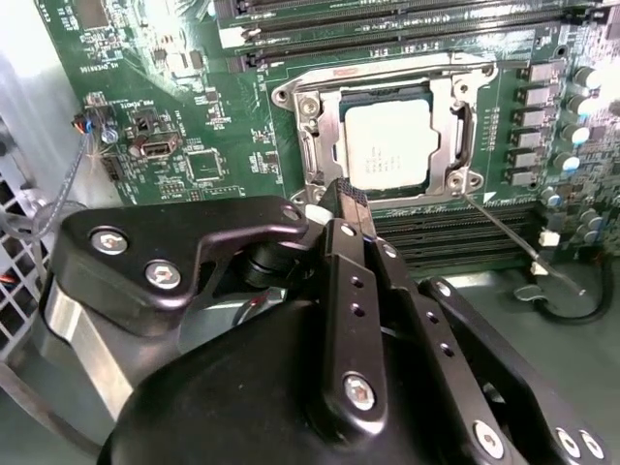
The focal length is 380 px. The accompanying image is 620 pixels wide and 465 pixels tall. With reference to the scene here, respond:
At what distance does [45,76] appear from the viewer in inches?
7.31

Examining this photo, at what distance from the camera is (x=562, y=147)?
191 millimetres

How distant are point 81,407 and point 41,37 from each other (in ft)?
0.591

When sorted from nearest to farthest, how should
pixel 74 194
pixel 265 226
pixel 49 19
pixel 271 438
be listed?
pixel 271 438, pixel 265 226, pixel 49 19, pixel 74 194

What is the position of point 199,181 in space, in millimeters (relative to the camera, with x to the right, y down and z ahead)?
(-58, -26, 202)

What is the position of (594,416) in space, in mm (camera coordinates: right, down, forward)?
(122, 80, 163)

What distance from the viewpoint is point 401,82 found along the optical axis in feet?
0.555

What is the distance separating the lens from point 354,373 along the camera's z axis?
0.221 feet

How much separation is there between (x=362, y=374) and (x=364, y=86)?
0.136m

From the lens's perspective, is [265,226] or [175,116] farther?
[175,116]

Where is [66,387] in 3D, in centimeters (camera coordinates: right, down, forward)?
(-13.0, 8.5, 20.3)

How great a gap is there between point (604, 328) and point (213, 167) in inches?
8.58

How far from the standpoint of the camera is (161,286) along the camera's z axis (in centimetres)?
7.0

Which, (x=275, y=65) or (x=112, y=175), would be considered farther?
(x=112, y=175)

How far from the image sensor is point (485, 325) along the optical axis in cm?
11.1

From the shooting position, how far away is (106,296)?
0.068 metres

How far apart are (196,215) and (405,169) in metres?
0.125

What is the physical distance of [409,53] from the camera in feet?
0.546

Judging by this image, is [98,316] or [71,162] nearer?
[98,316]

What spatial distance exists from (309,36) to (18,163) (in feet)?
0.574

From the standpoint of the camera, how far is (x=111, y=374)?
67 millimetres

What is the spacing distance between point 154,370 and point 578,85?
206mm

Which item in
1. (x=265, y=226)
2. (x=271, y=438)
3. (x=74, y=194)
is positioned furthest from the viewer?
(x=74, y=194)
